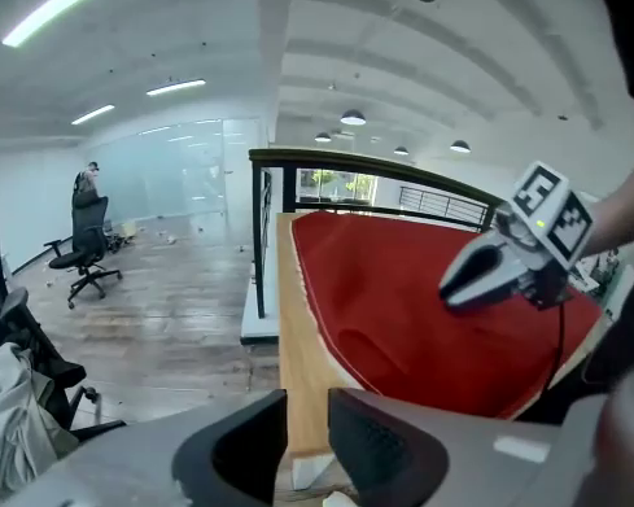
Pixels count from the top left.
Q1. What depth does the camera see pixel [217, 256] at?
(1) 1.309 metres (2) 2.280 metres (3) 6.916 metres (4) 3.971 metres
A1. 2

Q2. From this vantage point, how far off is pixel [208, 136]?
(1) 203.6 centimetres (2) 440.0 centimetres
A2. 2

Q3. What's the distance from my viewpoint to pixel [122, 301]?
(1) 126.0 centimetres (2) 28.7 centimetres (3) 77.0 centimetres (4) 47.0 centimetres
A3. 1

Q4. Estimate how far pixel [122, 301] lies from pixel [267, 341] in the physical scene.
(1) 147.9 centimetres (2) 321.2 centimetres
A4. 1

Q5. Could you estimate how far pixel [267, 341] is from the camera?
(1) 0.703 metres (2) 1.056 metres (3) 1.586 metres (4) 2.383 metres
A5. 2

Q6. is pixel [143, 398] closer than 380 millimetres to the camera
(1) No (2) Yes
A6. 1

